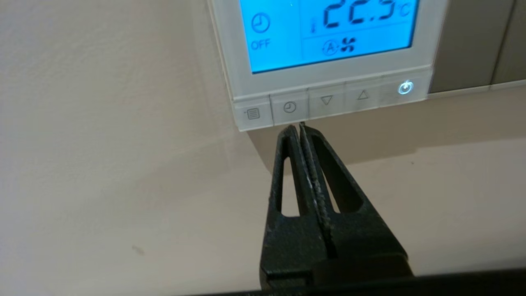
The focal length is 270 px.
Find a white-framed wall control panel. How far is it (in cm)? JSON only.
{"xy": [328, 78], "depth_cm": 10.3}
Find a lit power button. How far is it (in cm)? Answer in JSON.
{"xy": [405, 88], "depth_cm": 10.9}
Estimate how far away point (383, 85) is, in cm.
10.7
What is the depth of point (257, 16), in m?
0.09
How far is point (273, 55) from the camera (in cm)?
9.6
